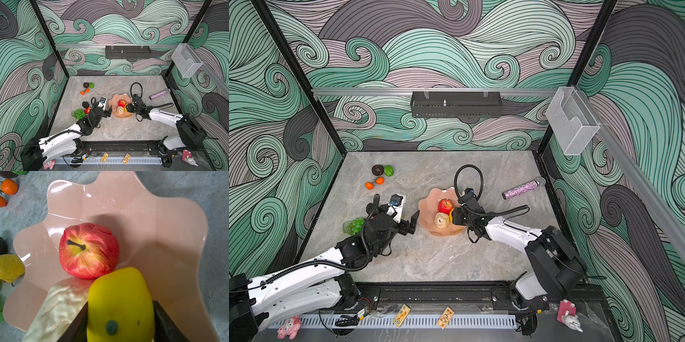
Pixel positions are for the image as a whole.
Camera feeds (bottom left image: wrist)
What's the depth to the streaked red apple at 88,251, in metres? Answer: approx. 0.11 m
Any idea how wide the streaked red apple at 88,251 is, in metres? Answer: approx. 0.07 m
